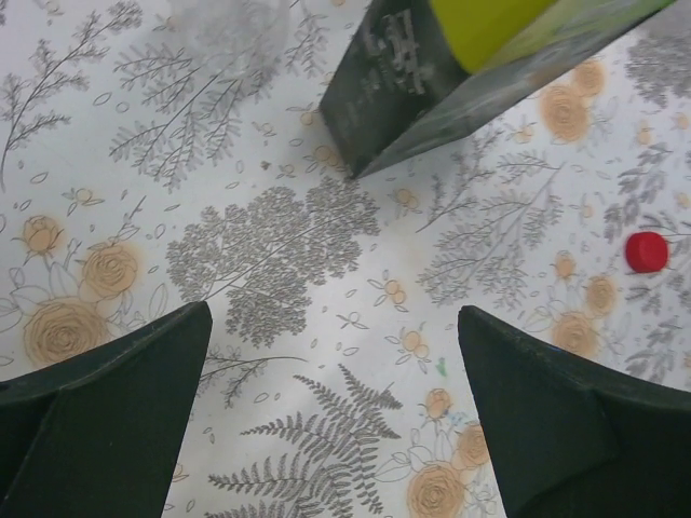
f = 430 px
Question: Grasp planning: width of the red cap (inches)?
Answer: Close to 1.2 in.

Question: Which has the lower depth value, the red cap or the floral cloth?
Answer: The floral cloth is nearer.

